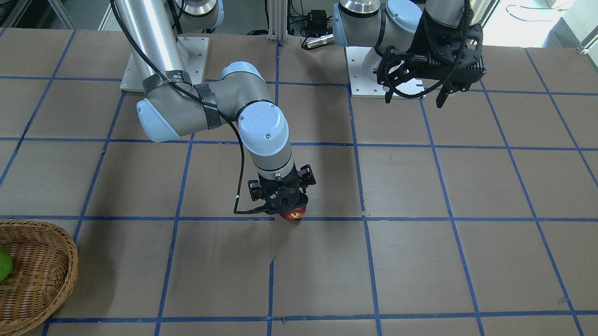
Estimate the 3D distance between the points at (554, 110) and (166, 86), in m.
1.210
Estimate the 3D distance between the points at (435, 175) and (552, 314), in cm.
42.3
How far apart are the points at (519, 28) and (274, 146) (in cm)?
292.5
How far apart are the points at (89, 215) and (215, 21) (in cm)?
65.0
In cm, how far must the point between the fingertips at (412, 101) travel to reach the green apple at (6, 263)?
92.0
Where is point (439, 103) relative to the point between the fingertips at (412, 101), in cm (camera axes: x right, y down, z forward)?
4.3, 0.8, -1.5
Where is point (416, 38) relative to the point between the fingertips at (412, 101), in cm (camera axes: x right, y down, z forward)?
-3.3, -6.7, -11.3
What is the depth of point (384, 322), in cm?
74.1
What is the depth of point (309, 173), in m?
0.701
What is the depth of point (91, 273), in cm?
76.7
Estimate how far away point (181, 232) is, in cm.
82.5
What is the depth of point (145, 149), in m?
0.942
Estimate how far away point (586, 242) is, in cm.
86.4
